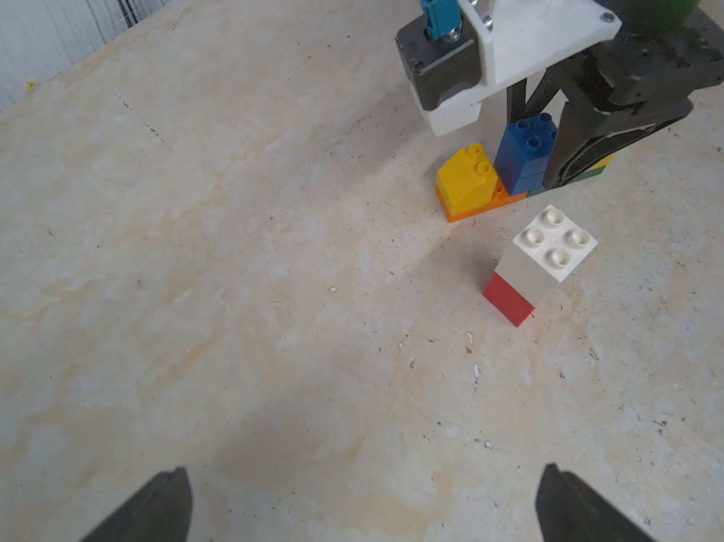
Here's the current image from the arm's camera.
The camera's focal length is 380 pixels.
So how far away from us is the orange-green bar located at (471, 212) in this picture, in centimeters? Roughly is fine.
29 centimeters
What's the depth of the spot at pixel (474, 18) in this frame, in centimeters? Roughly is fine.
17 centimeters
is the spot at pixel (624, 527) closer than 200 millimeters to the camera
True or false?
true
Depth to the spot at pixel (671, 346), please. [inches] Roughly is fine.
10 inches
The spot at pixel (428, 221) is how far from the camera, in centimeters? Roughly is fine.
29 centimeters
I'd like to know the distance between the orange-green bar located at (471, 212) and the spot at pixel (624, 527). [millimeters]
234 millimeters
